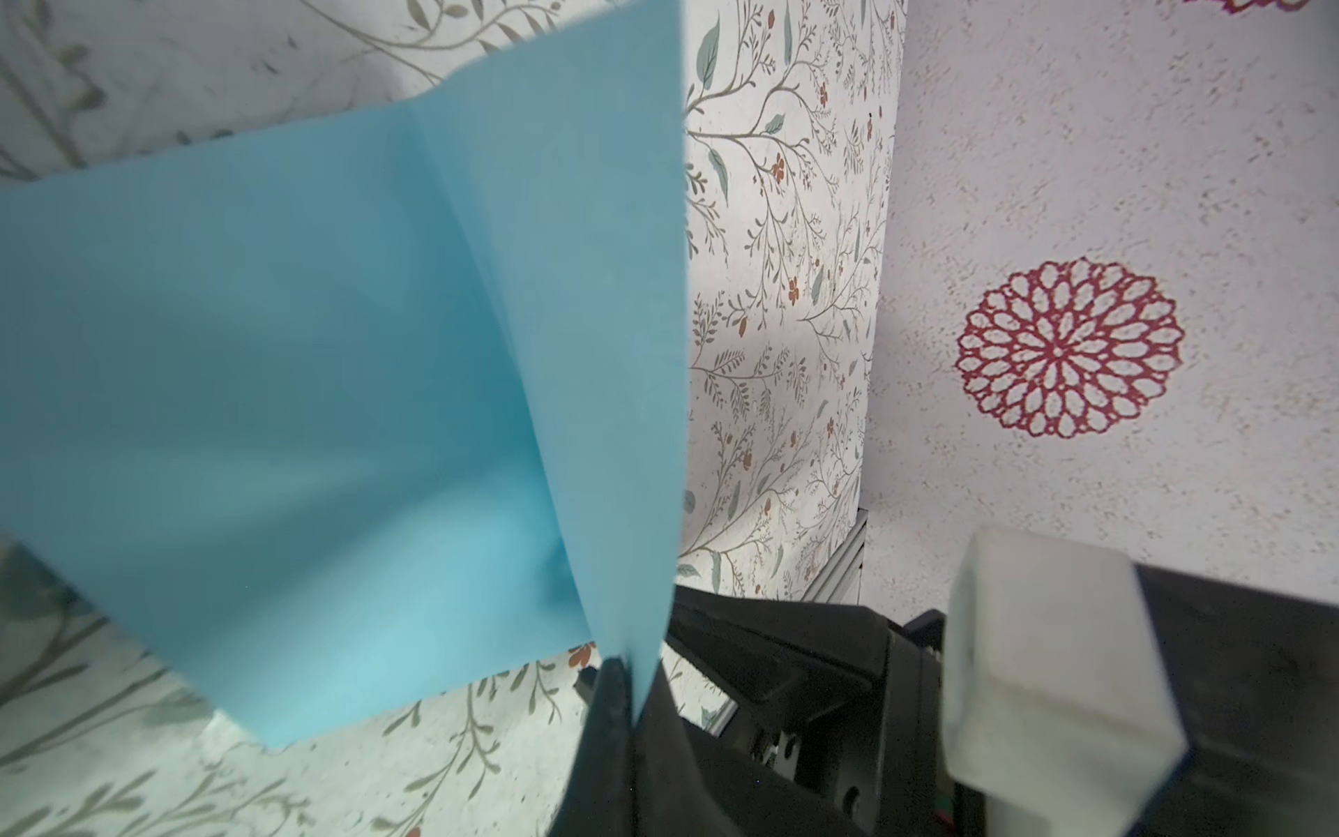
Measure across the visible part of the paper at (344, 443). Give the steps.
Physical size: about 13.5 cm
Opposite edges: (335, 117), (352, 721)
Size in pixels = sqrt((352 - 335)^2 + (721 - 117)^2) = 604 px
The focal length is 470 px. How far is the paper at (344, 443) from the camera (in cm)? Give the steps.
Depth = focal length * physical size / size in pixels = 470 * 13.5 / 604 = 10.5 cm
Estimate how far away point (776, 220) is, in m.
0.287
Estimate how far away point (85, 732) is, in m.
0.084
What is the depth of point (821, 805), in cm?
11.0
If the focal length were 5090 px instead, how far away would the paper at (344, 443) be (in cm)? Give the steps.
Depth = focal length * physical size / size in pixels = 5090 * 13.5 / 604 = 113.8 cm
